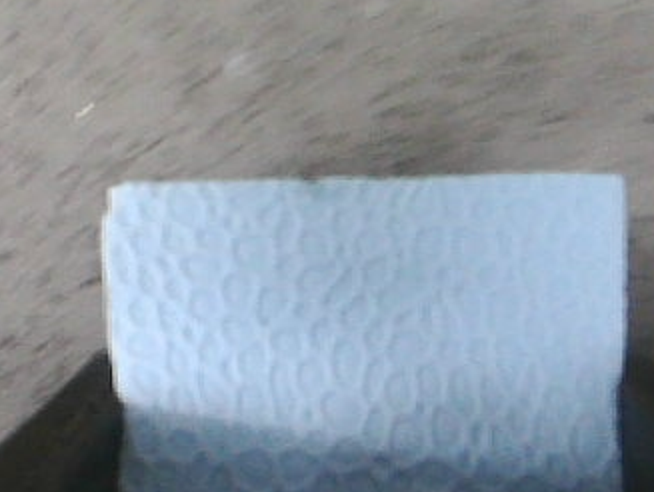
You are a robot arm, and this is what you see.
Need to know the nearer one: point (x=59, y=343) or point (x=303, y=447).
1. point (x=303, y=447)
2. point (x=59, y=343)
1
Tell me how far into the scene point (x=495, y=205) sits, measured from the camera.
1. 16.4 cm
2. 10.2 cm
2
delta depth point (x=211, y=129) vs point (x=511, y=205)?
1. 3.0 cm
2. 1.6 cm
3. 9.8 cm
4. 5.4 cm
3
